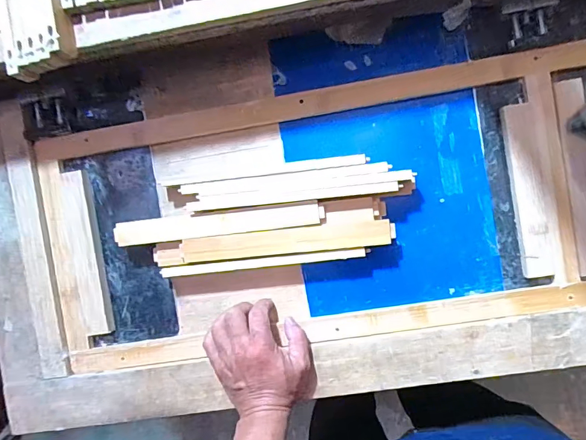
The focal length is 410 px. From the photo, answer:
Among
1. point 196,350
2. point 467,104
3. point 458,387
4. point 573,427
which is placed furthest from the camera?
point 573,427

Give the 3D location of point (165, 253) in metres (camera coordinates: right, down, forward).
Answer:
(-0.153, 0.041, 0.509)

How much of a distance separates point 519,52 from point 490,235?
21.4cm

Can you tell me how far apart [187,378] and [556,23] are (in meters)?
0.60

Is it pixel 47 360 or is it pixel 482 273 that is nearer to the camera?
pixel 482 273

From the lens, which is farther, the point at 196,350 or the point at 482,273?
the point at 196,350

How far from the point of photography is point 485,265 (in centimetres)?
47.9

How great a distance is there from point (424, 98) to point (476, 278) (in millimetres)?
225

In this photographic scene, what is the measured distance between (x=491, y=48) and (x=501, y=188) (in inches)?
6.38

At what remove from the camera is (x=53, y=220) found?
545 mm

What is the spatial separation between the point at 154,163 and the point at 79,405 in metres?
0.32

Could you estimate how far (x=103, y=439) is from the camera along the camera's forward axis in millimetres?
1405

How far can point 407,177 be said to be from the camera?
0.46m

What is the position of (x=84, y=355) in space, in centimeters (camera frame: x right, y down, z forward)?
(-26.5, 17.3, 54.2)

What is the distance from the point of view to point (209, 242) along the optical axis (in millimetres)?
496

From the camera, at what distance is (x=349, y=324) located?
19.43 inches

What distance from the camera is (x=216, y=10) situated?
41.5cm

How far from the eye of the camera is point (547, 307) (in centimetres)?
45.5

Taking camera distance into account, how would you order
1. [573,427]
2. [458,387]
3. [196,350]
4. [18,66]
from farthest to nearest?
[573,427] > [458,387] > [196,350] > [18,66]

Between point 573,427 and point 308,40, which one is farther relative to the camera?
point 573,427

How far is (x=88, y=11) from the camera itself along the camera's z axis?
1.404 feet

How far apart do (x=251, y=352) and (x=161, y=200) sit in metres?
0.23

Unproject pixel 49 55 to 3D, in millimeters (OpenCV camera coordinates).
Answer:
(-231, -157, 412)
